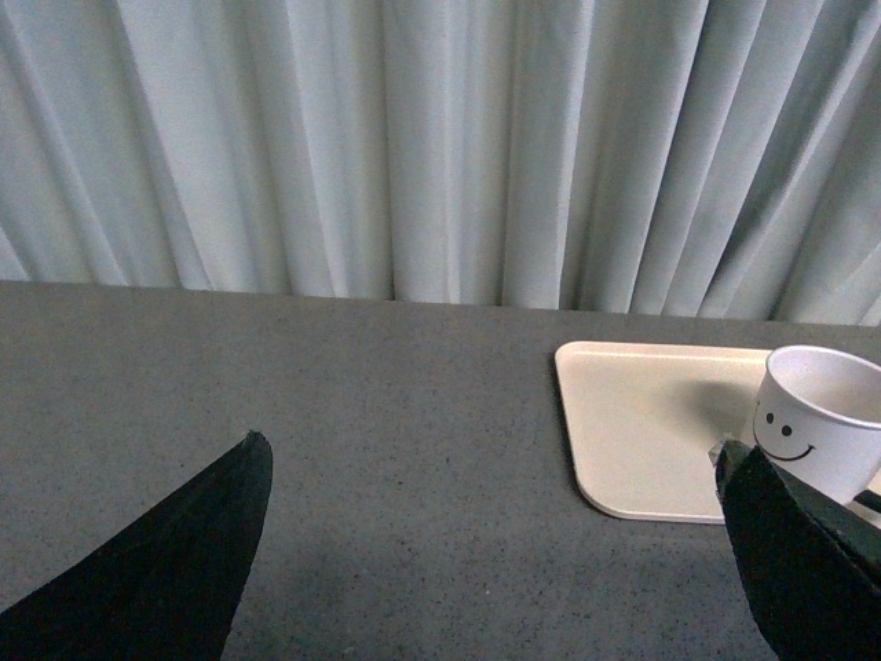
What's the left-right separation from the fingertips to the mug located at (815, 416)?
229 millimeters right
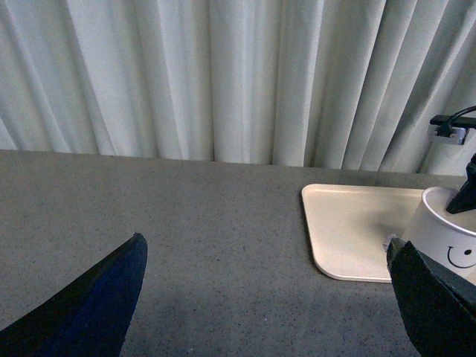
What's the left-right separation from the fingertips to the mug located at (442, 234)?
234 millimeters right
